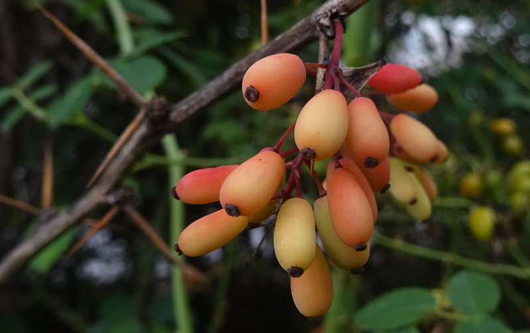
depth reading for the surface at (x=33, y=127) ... 27.6 cm
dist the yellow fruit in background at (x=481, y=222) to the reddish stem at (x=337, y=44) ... 13.5 cm
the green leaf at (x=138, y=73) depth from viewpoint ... 15.4 cm
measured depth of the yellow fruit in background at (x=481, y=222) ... 20.9 cm
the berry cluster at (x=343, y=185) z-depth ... 8.7 cm
